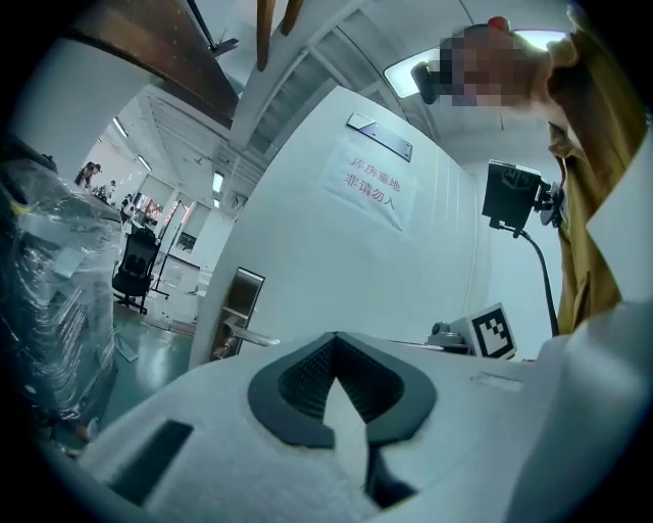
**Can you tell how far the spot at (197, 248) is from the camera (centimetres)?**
395.5 cm.

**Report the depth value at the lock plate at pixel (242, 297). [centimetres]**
33.4 cm.

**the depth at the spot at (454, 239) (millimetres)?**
535 mm.

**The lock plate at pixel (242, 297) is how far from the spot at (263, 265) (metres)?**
0.095 m.

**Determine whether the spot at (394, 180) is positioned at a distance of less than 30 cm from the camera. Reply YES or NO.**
NO.

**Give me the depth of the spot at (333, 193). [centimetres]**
41.8 cm.

